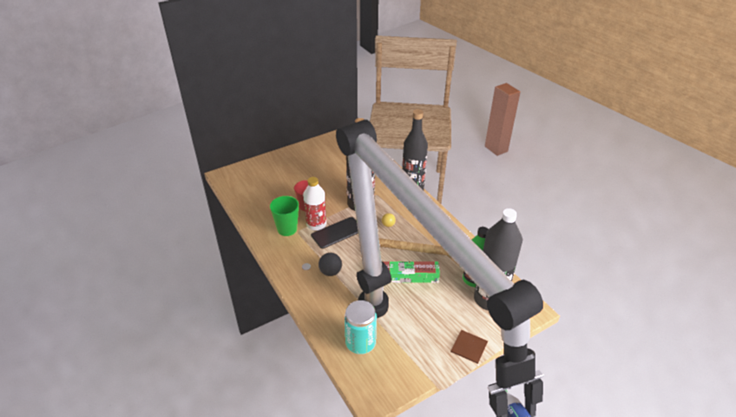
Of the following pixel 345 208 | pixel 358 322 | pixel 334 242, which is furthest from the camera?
pixel 345 208

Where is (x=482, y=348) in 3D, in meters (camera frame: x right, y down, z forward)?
(0.283, 0.348, 1.385)

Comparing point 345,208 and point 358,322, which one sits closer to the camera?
point 358,322

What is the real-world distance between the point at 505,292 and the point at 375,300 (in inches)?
22.43

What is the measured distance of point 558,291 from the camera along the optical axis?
272.8 cm

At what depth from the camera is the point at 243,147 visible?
76.43 inches

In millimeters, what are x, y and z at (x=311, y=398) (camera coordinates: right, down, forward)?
(-234, 780, 2298)

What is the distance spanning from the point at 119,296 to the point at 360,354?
1767mm

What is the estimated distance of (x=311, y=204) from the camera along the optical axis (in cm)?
164.0

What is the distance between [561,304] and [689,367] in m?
0.580

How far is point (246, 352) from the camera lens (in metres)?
2.461

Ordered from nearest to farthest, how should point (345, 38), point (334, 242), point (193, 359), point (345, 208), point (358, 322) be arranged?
1. point (358, 322)
2. point (334, 242)
3. point (345, 208)
4. point (345, 38)
5. point (193, 359)

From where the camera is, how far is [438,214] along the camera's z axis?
102.8cm

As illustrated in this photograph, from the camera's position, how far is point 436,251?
1.618 metres

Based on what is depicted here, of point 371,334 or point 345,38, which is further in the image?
point 345,38

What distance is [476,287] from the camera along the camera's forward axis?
1.473 meters

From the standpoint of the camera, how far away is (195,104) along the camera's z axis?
1.753 m

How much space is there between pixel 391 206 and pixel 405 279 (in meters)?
0.324

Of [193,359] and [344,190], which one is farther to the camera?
[193,359]

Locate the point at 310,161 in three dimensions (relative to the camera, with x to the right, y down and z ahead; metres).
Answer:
(-0.204, -0.167, 1.972)

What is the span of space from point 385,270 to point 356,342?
0.621 feet

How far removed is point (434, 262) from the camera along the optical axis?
1557 mm

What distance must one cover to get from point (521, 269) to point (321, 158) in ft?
4.461
